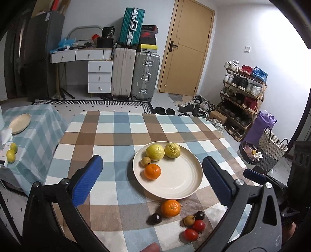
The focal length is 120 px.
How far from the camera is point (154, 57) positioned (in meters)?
1.499

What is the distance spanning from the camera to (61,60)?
1.108 meters

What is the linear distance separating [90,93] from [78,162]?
177.4 cm

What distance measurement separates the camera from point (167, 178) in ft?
0.968

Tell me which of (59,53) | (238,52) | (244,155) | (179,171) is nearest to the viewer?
(179,171)

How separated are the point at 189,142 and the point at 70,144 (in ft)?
1.424

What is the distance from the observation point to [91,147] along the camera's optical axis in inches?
13.24

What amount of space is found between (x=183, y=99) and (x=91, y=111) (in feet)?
6.745

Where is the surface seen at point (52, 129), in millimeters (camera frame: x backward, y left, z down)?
(-626, 711, 54)

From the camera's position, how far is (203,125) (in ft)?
1.942

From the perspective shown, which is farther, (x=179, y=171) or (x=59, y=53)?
(x=59, y=53)

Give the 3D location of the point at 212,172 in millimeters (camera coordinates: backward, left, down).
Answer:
(-85, -51, 43)

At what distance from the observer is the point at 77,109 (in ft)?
4.413

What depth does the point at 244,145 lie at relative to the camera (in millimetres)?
796

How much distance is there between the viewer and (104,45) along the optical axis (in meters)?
1.297

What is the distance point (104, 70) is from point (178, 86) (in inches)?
62.44

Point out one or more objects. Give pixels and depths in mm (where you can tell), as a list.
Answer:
- green checked cloth (39,124)
- orange (152,171): 271 mm
- small brown fruit (146,161): 303 mm
- small plate (19,123)
- cream plate (180,186): 277 mm

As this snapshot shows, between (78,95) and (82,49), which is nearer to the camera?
(82,49)
